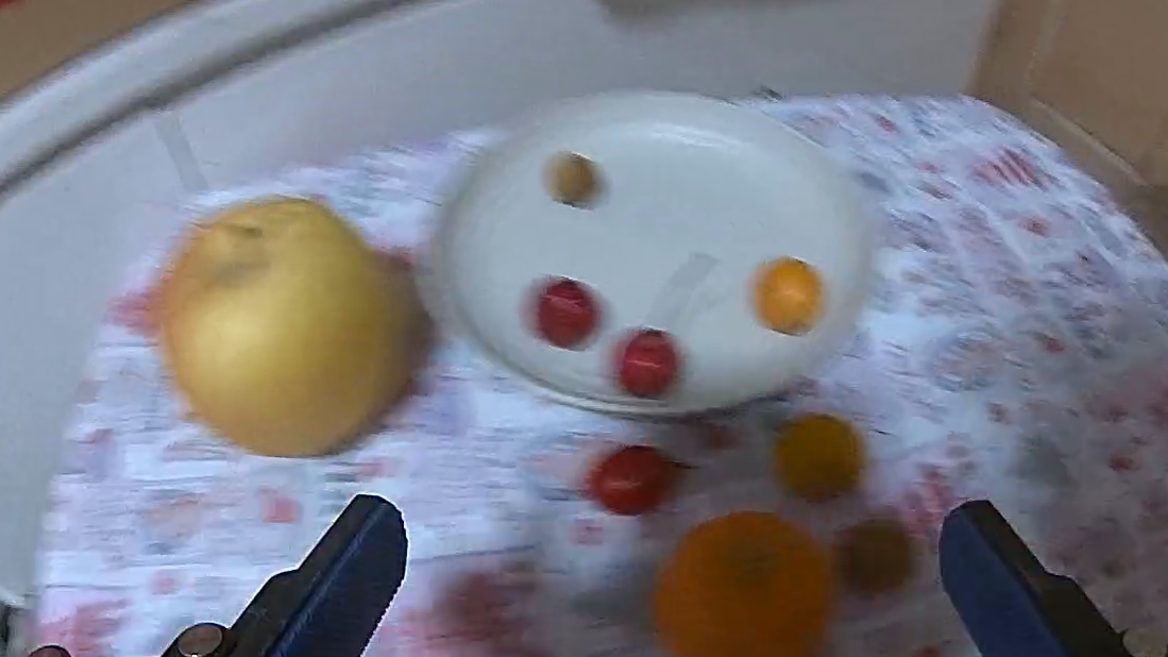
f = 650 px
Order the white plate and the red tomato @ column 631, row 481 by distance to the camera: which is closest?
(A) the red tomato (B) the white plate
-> (A)
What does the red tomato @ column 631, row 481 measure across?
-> 2.4 centimeters
